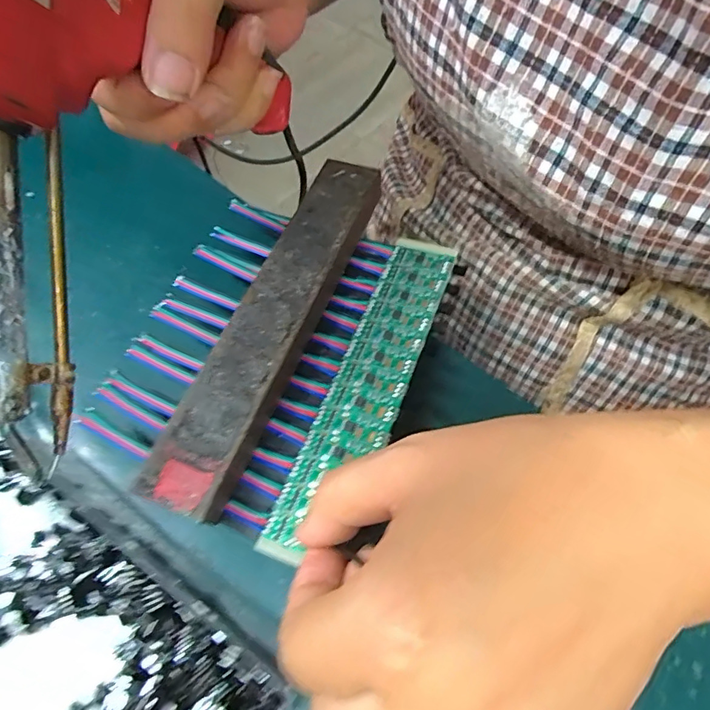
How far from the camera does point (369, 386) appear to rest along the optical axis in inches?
8.47

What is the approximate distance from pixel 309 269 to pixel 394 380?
0.065 meters

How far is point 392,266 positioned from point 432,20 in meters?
0.104

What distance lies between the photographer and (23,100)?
131 millimetres

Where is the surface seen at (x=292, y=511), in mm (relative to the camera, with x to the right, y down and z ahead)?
(-25, 62, 191)

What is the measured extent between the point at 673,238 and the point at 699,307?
0.086 metres

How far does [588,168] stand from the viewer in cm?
17.0

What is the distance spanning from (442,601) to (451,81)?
193 mm

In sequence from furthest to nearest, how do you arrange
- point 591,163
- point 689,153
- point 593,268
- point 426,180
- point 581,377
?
1. point 426,180
2. point 581,377
3. point 593,268
4. point 591,163
5. point 689,153

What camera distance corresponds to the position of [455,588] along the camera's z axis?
109 millimetres

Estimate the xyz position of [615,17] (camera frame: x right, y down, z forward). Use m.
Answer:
(0.081, -0.105, 0.150)

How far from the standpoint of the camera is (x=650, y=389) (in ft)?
0.865

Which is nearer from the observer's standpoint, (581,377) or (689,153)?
(689,153)

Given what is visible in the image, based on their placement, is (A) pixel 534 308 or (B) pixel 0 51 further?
(A) pixel 534 308

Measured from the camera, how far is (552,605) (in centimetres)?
11.1

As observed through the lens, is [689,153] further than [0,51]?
Yes

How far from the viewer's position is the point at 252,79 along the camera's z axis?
209 mm

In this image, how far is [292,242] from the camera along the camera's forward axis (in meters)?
0.234

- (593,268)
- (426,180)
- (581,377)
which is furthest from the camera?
(426,180)

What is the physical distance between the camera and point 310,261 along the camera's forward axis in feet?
0.748

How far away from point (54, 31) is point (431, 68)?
5.52 inches

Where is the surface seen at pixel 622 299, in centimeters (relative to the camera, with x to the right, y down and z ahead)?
(13.4, -2.8, 24.3)

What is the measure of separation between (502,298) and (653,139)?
0.437 feet
